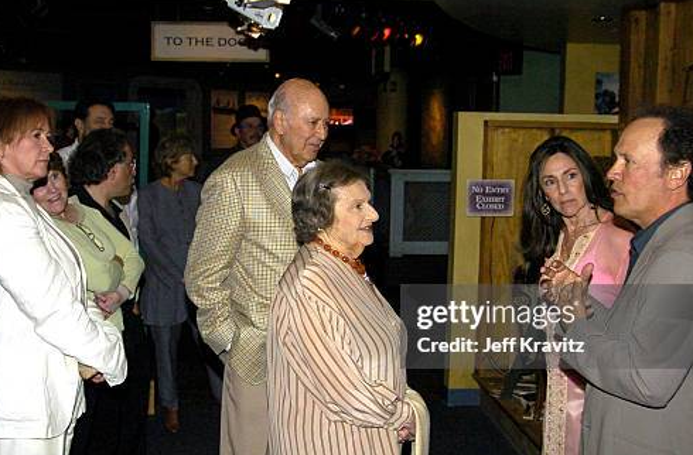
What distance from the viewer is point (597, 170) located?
324 cm

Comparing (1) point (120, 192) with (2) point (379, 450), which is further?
(1) point (120, 192)

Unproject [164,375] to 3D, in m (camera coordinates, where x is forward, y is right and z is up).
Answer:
(5.18, -1.08, -0.88)

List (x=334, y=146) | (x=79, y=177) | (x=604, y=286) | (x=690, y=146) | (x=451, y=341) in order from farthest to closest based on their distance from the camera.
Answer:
(x=334, y=146)
(x=451, y=341)
(x=79, y=177)
(x=604, y=286)
(x=690, y=146)

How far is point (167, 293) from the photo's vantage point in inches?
199

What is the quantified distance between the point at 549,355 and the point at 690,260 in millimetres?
1001

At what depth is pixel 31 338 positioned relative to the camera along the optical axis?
240cm

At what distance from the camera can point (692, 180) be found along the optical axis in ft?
7.36

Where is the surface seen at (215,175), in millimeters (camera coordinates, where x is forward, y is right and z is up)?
(3178, -478, 188)

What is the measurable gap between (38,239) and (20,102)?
0.46m

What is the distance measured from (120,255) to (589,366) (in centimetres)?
213

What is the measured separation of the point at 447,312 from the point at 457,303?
26 cm

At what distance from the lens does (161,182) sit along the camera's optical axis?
5195mm

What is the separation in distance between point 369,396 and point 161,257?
2.99 m

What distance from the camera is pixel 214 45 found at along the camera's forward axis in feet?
25.6

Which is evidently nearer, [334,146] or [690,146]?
[690,146]

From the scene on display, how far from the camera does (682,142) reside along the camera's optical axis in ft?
7.27

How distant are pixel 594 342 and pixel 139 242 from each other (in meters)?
3.45

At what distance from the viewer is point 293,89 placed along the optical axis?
3.20 meters

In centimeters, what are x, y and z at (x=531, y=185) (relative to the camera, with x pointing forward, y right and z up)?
(336, 71, 16)

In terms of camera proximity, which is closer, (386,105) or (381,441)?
(381,441)

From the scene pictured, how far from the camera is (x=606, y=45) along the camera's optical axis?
7.20 metres

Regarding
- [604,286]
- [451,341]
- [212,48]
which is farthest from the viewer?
[212,48]
